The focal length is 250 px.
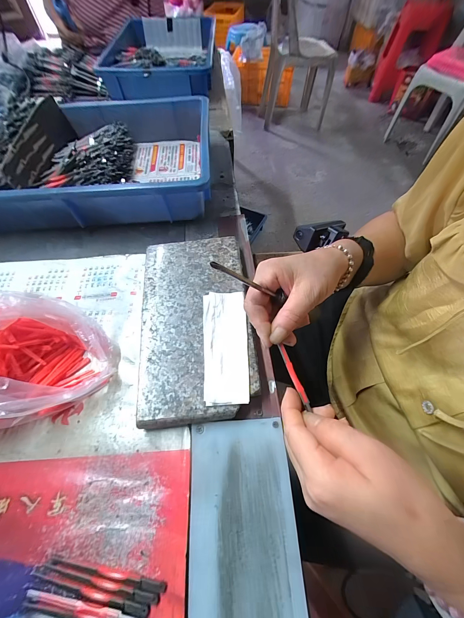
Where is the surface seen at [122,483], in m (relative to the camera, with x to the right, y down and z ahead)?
(-0.108, 0.171, 0.241)

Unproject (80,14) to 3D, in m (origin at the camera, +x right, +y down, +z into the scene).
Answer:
(-0.691, -1.344, 1.121)

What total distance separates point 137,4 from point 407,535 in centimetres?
212.5

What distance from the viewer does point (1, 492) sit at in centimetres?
24.1

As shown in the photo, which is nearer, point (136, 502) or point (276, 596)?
point (276, 596)

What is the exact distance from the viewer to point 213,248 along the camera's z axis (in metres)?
0.357

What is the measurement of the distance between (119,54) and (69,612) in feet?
3.858

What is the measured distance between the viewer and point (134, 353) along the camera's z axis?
0.307 m

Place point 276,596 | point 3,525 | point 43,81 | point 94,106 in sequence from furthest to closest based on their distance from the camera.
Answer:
point 43,81, point 94,106, point 3,525, point 276,596

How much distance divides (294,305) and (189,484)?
199 mm

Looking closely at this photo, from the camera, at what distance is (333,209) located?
146.8 centimetres

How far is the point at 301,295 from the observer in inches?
8.93

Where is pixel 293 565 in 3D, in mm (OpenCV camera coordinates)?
(51, 213, 203)

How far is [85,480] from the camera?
9.55 inches

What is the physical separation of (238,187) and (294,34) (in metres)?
0.979

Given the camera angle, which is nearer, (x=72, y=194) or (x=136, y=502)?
(x=136, y=502)

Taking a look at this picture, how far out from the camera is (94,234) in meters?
0.415

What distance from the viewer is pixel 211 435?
0.832 feet

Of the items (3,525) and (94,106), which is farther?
(94,106)

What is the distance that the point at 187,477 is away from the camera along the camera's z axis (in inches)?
9.44

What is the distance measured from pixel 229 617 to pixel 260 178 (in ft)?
5.778

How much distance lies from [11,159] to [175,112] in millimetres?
310

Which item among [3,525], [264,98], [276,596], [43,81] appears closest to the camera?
[276,596]
